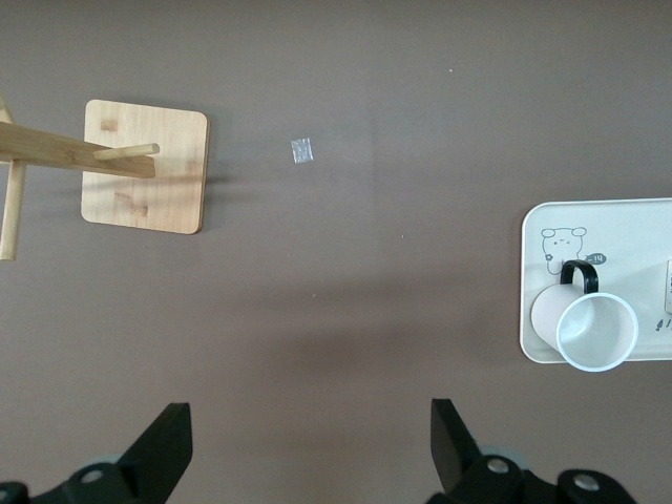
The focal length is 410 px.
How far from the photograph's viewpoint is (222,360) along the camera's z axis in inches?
22.50

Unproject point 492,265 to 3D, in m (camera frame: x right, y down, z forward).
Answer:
(0.207, 0.012, 0.546)

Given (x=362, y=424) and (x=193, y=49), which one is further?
(x=362, y=424)

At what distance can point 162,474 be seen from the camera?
0.125 metres

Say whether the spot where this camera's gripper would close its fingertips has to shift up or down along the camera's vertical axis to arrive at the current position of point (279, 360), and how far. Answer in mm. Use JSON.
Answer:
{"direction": "down", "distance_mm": 84}

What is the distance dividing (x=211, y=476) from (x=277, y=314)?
0.266 metres

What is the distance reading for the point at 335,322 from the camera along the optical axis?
56.1 cm

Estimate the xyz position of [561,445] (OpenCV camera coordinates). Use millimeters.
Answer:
(316, 269, 574)

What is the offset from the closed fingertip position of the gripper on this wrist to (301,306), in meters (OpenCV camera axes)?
(-0.041, 0.006, 0.395)

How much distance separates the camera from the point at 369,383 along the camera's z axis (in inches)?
22.43

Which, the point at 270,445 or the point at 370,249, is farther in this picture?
the point at 270,445

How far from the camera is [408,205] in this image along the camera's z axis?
1.768ft

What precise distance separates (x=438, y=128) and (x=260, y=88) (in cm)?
23.6

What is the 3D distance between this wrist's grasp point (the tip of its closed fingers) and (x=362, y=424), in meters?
0.452

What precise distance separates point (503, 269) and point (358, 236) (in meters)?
0.200

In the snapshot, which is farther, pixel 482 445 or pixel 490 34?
pixel 482 445

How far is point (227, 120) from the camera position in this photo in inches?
20.94

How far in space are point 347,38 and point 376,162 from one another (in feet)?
0.527

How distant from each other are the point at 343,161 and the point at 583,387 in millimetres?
457

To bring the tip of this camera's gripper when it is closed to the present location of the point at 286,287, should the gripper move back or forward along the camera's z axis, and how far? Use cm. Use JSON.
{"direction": "forward", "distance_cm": 39.2}

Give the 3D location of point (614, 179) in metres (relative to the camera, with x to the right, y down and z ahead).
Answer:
(0.360, -0.101, 0.528)

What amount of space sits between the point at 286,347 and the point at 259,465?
0.185 metres

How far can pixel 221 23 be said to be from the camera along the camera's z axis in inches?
20.37

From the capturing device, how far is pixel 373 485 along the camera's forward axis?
0.588 metres

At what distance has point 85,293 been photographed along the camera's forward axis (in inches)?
22.26
